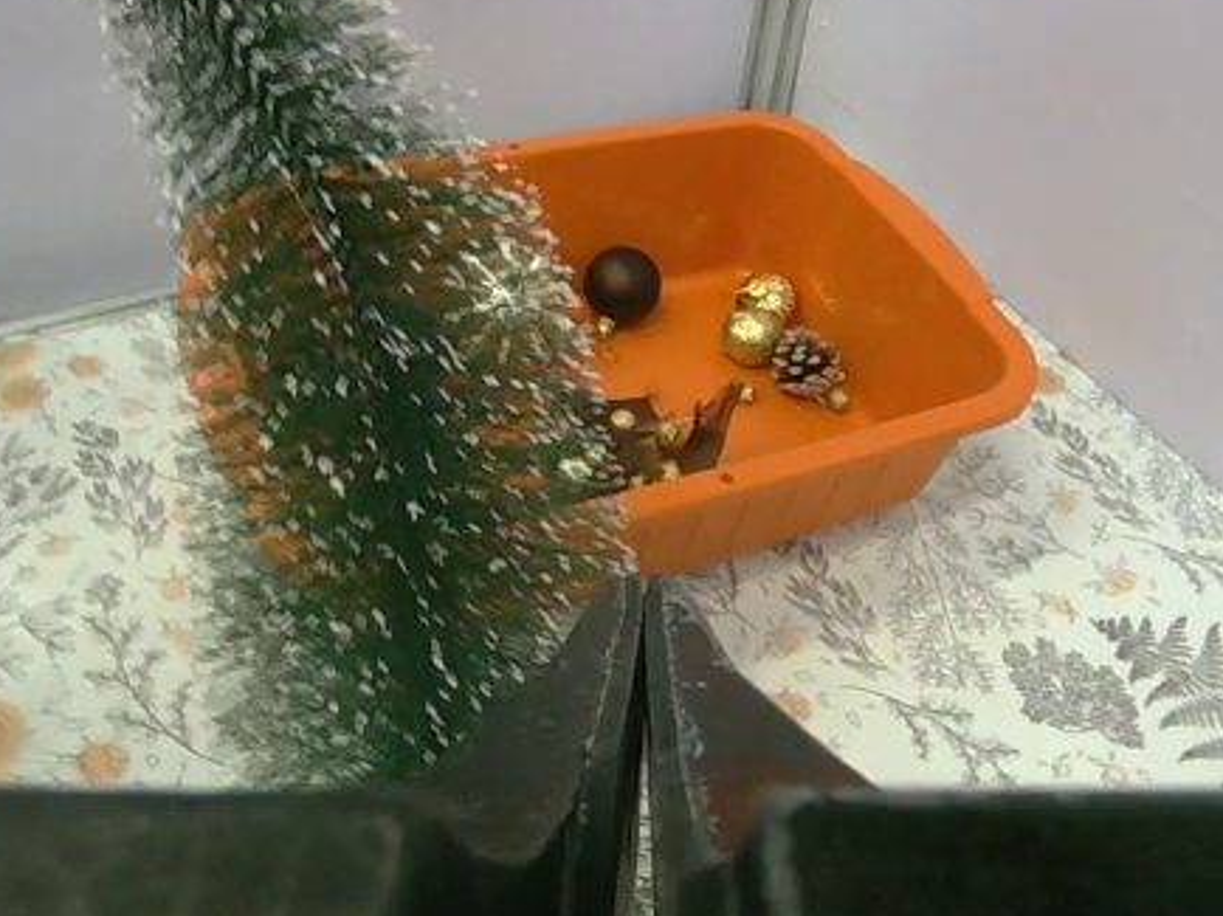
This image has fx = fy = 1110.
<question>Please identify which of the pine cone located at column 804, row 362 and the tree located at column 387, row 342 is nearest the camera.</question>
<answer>The tree</answer>
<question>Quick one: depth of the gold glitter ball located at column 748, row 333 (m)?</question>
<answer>0.657 metres</answer>
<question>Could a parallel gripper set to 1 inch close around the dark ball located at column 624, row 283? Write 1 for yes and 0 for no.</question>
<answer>0</answer>
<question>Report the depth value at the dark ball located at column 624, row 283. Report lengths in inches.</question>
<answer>25.9 inches</answer>
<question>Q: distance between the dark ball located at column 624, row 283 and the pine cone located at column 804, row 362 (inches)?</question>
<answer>4.6 inches</answer>
